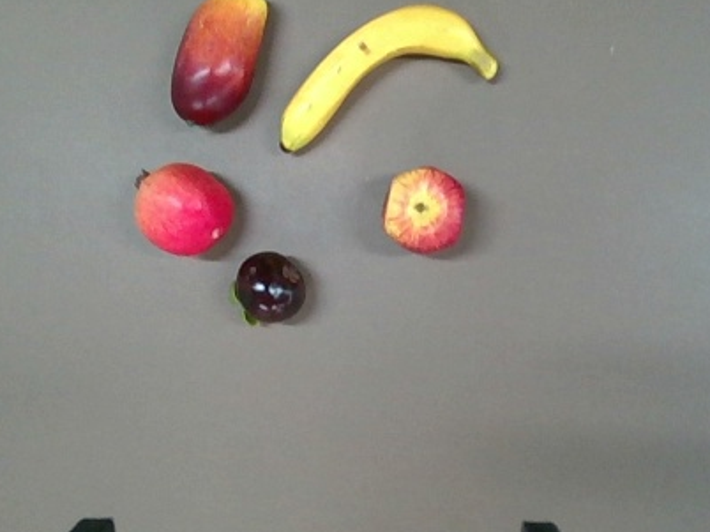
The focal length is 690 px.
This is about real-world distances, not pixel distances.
Q1. How long would a straight line from pixel (392, 147) to pixel (539, 82) be?
A1. 136 mm

Q2. How far is pixel (188, 283) from pixel (278, 446)?
A2. 169 mm

Q3. From where this photo was taken, how far away is pixel (392, 147)?
A3. 604 mm

